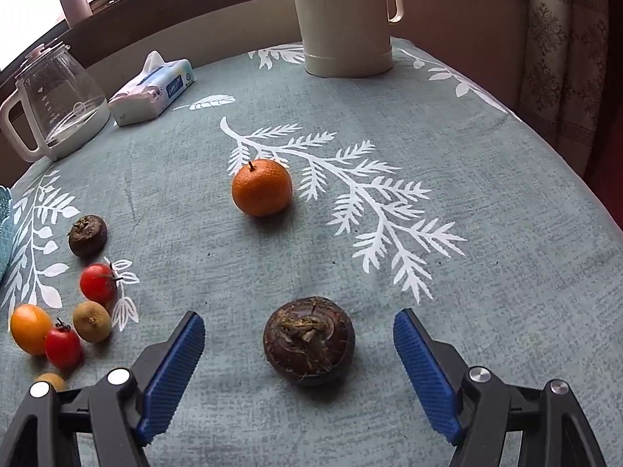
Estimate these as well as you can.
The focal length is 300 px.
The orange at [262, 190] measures 3.9 cm across.
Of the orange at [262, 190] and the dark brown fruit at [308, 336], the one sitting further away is the orange.
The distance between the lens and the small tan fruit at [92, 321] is 14.8 cm.
